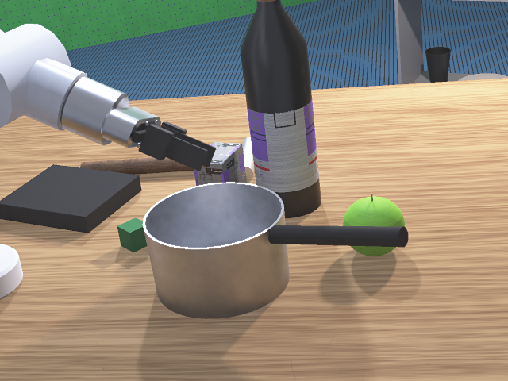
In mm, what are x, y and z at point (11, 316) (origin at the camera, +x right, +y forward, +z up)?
(-295, 1214, -153)

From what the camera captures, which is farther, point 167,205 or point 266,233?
point 167,205

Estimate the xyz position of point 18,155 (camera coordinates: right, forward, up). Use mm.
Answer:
(-396, 1675, 59)

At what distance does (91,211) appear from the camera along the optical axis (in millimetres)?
1390

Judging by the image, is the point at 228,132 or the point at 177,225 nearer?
the point at 177,225

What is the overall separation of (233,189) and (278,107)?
124 mm

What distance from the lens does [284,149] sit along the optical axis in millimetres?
1318

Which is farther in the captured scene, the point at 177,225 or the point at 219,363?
the point at 177,225

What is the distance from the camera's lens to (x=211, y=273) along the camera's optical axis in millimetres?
1130

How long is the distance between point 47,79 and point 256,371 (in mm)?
373

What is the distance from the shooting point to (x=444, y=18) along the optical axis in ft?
15.034

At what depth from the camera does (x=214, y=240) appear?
129.7cm

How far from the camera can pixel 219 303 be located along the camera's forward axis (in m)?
1.149

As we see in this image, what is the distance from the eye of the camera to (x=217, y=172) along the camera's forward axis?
133.1 cm

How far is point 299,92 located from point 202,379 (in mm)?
421

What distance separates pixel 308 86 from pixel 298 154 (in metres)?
0.092

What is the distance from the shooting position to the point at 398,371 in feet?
3.386
